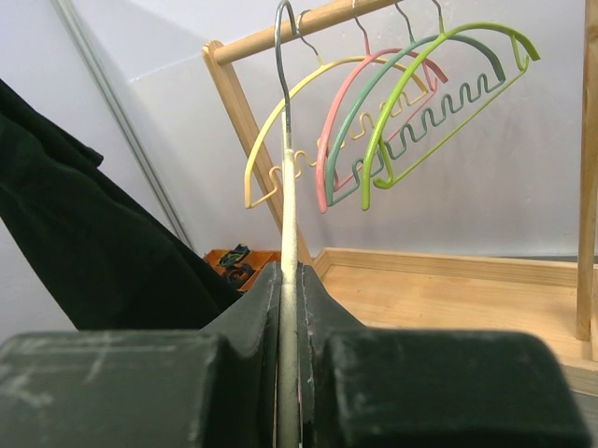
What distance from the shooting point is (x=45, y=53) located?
2.983 feet

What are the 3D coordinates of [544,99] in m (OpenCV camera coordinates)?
(0.443, -0.229, 0.643)

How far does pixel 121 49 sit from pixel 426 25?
0.765m

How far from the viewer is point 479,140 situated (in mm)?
724

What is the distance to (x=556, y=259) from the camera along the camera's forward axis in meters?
0.751

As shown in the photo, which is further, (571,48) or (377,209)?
(377,209)

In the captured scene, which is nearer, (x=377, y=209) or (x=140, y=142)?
(x=377, y=209)

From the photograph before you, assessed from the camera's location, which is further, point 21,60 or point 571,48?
point 21,60

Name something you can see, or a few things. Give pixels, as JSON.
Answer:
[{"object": "hanger", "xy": [288, 187]}]

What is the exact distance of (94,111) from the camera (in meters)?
1.008

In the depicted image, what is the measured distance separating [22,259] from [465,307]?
984 millimetres

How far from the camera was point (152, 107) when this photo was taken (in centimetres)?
101.7

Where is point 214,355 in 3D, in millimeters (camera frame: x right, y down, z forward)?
(-9, 14, 40)

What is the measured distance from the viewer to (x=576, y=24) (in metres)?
0.575

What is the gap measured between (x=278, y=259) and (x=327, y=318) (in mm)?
954

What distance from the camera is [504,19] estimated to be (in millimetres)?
608

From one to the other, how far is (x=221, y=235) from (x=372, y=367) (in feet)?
3.844

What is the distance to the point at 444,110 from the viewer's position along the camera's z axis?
0.708 metres
